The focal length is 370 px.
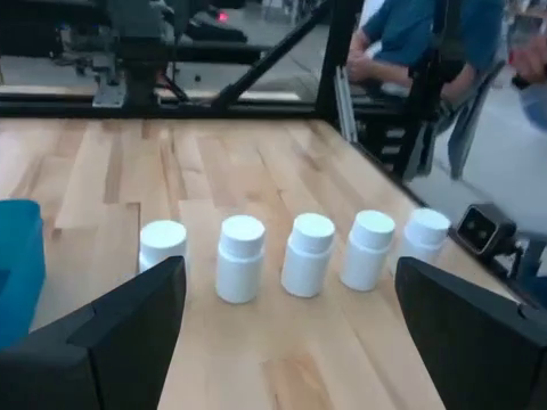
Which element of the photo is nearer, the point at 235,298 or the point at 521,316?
the point at 521,316

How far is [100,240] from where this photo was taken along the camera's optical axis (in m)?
0.371

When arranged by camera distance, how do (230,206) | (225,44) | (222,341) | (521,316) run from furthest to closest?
1. (225,44)
2. (230,206)
3. (222,341)
4. (521,316)

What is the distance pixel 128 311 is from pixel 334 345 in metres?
0.266

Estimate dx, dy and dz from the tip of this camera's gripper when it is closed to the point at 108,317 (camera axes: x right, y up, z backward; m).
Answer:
(-0.036, -0.001, 0.043)

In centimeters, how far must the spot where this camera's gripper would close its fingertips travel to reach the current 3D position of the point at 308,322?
22.8

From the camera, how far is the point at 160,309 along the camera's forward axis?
0.272ft

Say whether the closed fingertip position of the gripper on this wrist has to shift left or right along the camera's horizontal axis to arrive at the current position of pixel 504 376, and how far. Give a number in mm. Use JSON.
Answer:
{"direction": "right", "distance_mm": 36}

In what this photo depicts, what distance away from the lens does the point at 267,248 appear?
39.7 cm

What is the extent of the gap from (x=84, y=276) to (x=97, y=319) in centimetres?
30.1

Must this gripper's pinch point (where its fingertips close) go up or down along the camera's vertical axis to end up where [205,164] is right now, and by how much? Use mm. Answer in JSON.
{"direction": "up", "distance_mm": 80}

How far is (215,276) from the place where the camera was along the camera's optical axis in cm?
35.2

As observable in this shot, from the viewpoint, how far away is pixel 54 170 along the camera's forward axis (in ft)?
1.565

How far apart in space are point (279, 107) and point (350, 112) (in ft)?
0.475

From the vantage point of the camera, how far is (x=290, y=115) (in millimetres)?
774

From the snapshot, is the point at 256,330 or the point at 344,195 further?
the point at 344,195

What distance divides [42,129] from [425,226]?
22.87 inches

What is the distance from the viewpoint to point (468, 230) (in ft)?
1.438

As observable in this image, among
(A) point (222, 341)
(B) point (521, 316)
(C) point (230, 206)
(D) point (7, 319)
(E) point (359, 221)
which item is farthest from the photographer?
(C) point (230, 206)

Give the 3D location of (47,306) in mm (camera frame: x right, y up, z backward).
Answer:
(-187, -84, -294)

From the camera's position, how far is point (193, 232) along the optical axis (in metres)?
0.402

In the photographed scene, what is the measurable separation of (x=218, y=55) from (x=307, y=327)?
0.952m

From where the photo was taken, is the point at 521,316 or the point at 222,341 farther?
the point at 222,341

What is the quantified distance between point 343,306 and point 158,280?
11.14 inches

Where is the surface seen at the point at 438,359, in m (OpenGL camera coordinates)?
(0.039, -0.036, -0.087)

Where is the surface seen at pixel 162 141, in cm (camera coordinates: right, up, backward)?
(-18.1, 10.2, -59.3)

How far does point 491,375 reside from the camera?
71 millimetres
